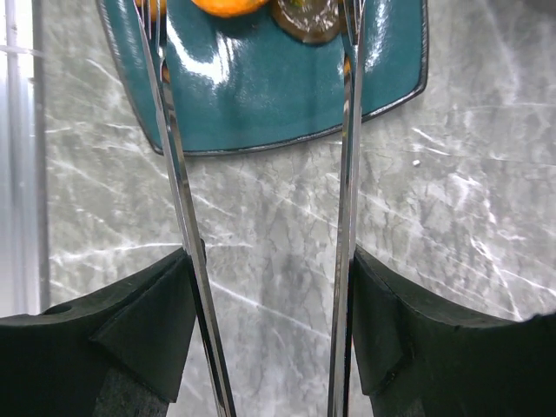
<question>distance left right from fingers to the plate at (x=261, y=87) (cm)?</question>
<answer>left by 1.0 cm</answer>
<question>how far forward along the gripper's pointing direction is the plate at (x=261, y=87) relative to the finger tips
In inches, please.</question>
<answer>4.3 in</answer>
